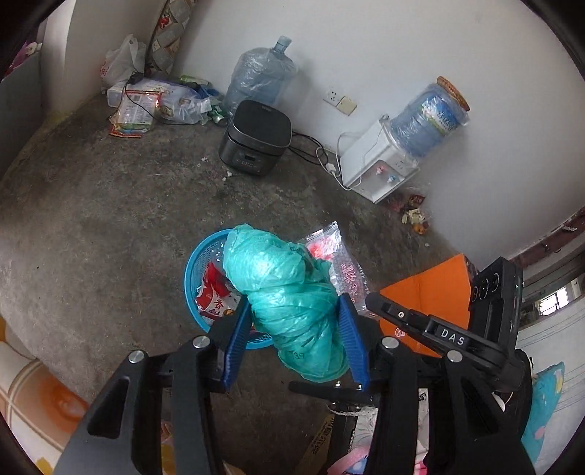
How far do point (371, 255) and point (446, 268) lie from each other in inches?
16.15

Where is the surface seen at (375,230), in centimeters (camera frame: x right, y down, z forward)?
(44.6, -8.1, 115.3)

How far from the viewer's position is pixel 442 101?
26.38 inches

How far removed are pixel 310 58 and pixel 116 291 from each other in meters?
1.23

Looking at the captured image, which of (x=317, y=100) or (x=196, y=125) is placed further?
(x=317, y=100)

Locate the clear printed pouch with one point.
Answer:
[336, 263]

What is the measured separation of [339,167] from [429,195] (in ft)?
2.40

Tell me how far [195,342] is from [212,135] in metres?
0.99

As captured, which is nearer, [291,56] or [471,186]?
[291,56]

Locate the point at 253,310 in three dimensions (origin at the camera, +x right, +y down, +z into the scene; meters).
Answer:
(-0.020, 0.032, 0.108)

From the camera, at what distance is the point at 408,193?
4.418ft

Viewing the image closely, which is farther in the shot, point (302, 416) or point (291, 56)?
point (291, 56)

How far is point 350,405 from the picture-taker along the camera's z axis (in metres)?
0.36

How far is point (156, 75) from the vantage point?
73.9 centimetres

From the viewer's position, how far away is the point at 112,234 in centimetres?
50.5

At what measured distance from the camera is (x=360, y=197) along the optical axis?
1.22 m

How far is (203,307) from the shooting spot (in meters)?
0.43

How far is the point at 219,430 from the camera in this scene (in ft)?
1.44
